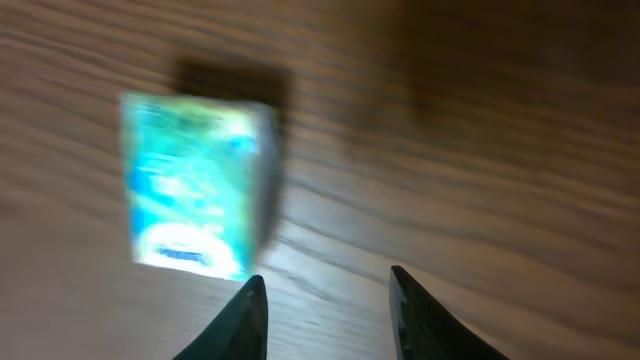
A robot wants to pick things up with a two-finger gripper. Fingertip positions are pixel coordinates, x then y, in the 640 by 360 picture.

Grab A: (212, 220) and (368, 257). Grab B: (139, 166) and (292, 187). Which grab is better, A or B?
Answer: B

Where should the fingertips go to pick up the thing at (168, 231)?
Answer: [[133, 188], [302, 119]]

